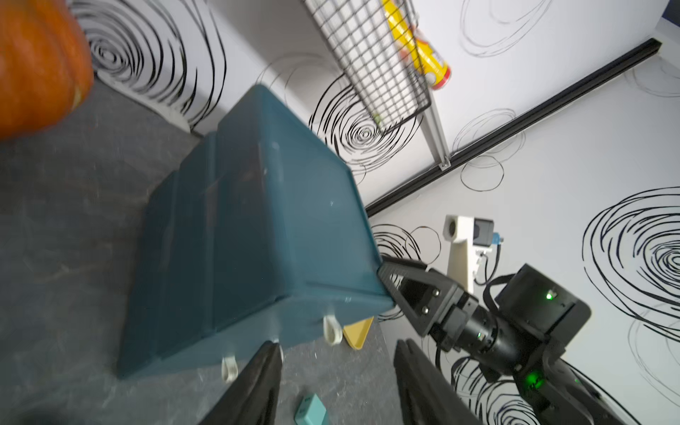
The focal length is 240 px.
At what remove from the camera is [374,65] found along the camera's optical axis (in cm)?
28.9

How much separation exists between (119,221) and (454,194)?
32.49 inches

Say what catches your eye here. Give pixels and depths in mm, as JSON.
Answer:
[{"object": "teal plug", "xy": [310, 410], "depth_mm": 355}]

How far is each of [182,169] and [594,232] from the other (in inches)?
34.42

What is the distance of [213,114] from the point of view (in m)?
0.476

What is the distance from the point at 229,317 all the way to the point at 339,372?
0.414m

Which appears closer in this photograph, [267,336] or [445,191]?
[267,336]

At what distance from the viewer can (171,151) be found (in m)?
0.388

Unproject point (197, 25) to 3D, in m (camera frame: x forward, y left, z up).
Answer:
(0.364, 0.214, 0.272)

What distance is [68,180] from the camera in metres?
0.261

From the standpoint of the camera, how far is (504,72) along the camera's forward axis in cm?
58.8

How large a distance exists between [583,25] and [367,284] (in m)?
0.766

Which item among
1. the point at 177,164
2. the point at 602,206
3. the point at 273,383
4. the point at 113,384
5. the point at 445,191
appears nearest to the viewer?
the point at 273,383

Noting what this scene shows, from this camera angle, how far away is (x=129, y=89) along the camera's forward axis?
1.280ft

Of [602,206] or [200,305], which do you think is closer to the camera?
[200,305]

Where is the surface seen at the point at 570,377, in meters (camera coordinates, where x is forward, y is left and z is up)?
(0.260, -0.256, -0.166)

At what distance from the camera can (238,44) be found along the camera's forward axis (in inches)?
15.68

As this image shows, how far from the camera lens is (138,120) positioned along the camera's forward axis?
1.194 ft
